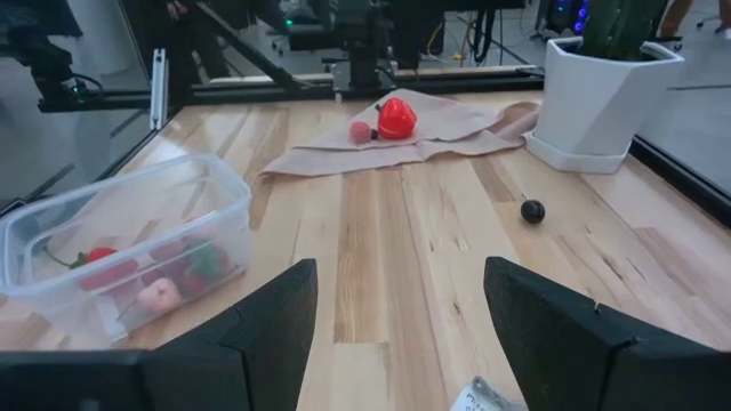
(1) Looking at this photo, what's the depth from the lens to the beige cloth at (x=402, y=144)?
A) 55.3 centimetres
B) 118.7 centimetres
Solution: A
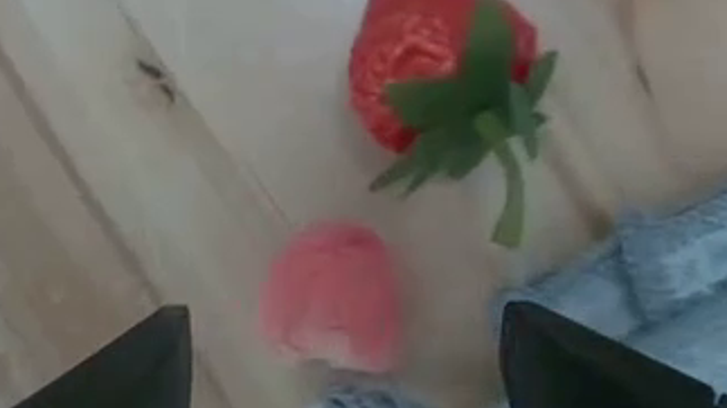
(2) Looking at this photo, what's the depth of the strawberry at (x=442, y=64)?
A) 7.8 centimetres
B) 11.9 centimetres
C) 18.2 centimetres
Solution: B
